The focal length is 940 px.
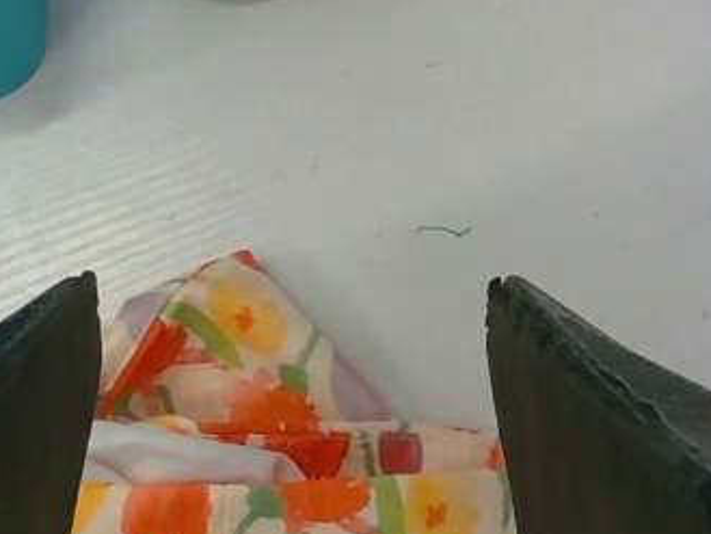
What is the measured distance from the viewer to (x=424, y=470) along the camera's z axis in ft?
0.90

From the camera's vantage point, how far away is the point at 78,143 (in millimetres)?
308

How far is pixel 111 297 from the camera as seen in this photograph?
296 millimetres

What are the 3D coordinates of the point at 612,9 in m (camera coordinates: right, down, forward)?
(0.089, -0.090, 0.325)

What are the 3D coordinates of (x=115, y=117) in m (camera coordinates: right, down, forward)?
(-0.082, -0.051, 0.311)

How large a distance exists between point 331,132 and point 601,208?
9.2 centimetres

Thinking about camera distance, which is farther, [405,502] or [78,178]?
[78,178]

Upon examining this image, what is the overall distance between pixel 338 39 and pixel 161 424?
14.8 cm

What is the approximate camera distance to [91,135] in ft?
1.01

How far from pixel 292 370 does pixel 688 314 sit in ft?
0.41

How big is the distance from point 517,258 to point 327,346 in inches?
2.73

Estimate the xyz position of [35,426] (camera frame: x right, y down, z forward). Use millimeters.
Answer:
(-38, 19, 111)

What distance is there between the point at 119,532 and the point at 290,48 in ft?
0.55

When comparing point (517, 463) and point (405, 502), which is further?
point (405, 502)

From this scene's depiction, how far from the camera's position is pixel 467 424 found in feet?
0.95

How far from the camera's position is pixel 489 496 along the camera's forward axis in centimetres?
25.8

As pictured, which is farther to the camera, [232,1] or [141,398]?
[232,1]

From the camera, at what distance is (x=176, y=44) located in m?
0.32

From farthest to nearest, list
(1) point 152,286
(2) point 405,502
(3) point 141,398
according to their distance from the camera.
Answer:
(1) point 152,286 > (3) point 141,398 > (2) point 405,502

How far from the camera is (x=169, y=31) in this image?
31.9cm

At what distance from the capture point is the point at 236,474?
0.815 ft

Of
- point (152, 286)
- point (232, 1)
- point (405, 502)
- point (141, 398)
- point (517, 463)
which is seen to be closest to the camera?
point (517, 463)

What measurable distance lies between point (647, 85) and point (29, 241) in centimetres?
21.3
